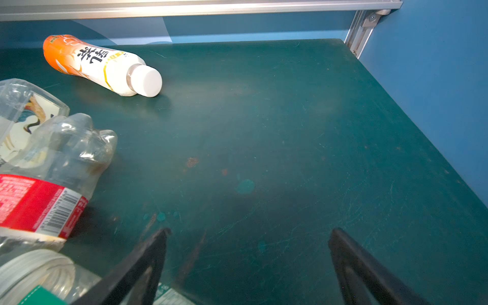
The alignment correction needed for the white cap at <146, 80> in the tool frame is 141 millimetres left and 57 millimetres up.
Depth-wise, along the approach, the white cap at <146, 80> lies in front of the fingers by 195 millimetres.
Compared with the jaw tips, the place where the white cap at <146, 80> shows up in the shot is higher.
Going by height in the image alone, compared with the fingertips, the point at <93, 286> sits lower.
